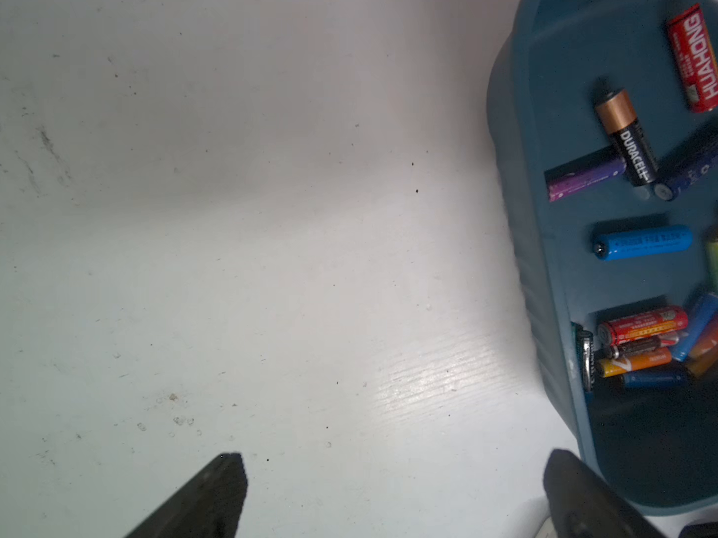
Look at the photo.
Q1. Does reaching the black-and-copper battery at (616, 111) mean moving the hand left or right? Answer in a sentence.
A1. From the hand's current position, the black-and-copper battery at (616, 111) is to the right.

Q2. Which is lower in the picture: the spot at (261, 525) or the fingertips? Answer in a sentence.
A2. In the picture, the spot at (261, 525) appears lower than the fingertips.

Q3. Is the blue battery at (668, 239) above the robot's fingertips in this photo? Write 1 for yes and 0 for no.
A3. 1.

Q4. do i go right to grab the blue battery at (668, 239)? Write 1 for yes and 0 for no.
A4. 1

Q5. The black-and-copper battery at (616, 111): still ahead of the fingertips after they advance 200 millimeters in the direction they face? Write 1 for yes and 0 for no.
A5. 0

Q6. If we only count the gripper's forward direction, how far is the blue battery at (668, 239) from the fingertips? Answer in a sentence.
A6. Along the tool axis, the blue battery at (668, 239) sits beyond the tool tip by 11.4 centimeters.

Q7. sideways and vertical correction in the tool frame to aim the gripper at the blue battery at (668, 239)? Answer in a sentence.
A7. The sideways and vertical offset from the gripper's axis to the blue battery at (668, 239) is 15.1 centimeters right and 2.3 centimeters up.

